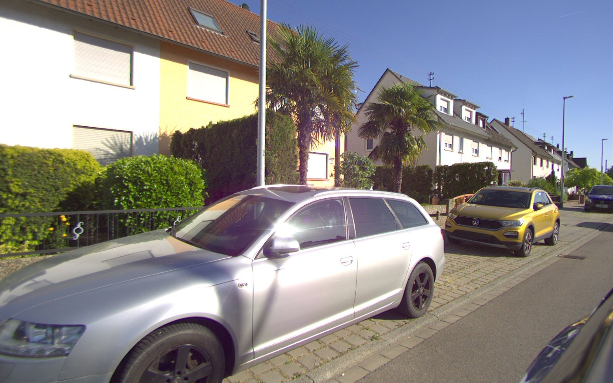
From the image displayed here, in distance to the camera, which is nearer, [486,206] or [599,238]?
[486,206]

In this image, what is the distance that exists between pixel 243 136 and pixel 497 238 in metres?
6.00

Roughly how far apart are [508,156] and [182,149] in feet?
120

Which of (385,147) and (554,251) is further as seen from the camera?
(385,147)

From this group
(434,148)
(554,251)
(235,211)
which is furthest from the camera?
(434,148)

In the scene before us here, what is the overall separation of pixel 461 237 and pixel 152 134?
993cm

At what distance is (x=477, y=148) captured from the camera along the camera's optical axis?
29.7 metres

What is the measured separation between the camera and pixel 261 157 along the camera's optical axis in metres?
6.24

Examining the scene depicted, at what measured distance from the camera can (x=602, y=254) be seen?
7592 mm

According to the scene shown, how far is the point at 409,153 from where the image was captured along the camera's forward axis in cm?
1214

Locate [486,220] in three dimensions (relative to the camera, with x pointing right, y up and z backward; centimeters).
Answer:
(460, -79, -790)

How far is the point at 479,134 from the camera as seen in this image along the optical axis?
29165 millimetres

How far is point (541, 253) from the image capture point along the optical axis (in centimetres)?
747

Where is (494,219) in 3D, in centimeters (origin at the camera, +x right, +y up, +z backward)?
(433, -69, -716)

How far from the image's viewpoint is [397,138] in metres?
12.0

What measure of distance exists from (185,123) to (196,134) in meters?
2.92

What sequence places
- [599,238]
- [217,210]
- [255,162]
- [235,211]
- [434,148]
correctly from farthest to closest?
1. [434,148]
2. [599,238]
3. [255,162]
4. [217,210]
5. [235,211]

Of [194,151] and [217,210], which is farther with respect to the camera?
[194,151]

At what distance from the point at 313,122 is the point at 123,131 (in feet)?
20.3

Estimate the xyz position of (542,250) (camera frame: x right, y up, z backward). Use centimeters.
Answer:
(598, -149, -789)

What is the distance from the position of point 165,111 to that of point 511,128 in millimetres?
47563

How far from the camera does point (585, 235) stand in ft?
34.9

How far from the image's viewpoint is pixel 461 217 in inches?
306
